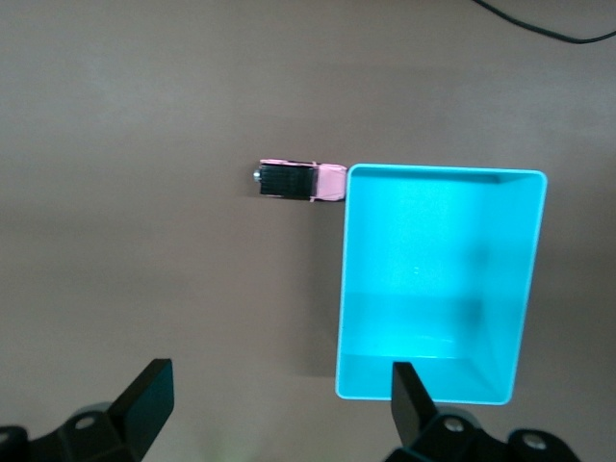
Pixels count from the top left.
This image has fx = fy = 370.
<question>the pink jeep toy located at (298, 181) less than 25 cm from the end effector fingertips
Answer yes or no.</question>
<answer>no</answer>
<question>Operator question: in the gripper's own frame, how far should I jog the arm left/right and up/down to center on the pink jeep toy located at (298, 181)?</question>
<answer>left: 0.2 cm and up: 8.9 cm</answer>
